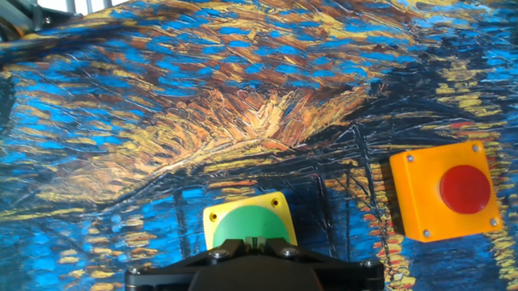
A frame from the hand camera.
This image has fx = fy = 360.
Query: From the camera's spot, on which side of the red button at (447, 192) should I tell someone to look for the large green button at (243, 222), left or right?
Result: Left
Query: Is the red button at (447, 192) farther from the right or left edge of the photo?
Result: Left
